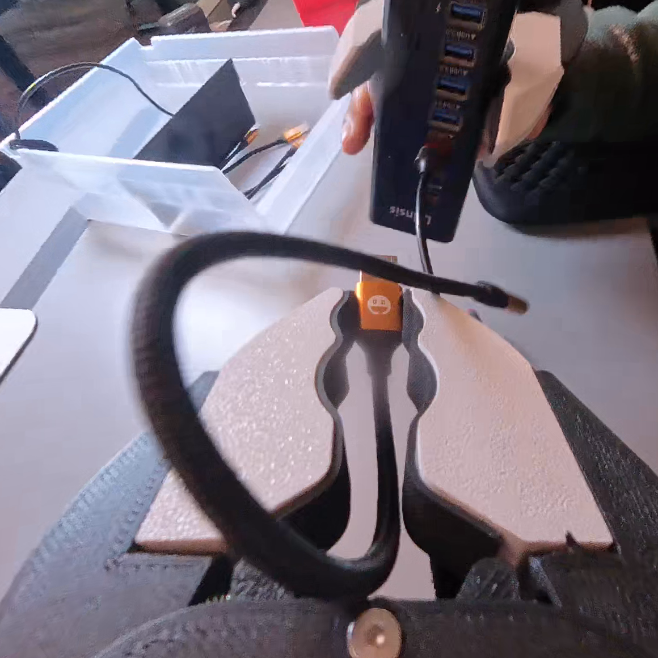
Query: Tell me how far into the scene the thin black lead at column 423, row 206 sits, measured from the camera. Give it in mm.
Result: ~216 mm
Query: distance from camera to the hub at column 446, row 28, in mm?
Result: ~168 mm
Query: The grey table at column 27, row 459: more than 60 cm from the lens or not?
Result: no
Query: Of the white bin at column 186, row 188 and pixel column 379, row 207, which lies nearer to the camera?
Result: pixel column 379, row 207
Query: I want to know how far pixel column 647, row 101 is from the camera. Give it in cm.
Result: ~31.2 cm
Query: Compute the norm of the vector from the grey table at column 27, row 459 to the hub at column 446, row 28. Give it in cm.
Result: ~40.7 cm
